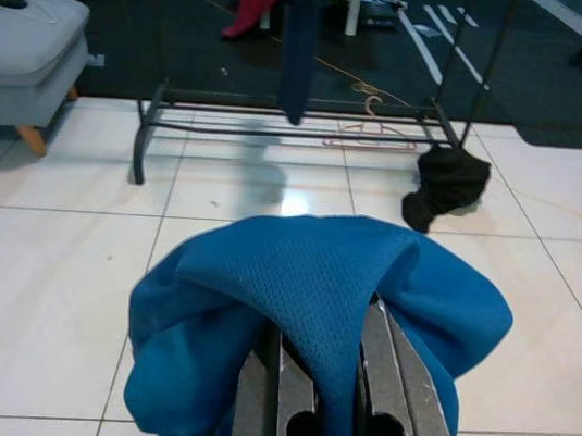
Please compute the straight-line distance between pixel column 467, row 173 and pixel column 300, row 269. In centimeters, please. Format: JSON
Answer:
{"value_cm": 125.6}
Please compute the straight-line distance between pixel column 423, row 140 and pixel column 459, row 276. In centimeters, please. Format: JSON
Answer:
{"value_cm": 139.2}
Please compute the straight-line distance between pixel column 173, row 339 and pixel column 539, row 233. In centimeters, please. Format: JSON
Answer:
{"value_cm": 134.6}
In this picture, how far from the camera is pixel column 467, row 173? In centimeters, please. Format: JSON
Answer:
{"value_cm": 123.2}
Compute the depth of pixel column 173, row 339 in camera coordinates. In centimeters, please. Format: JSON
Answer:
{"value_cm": 11.4}
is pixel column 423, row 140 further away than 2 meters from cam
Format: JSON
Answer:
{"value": false}
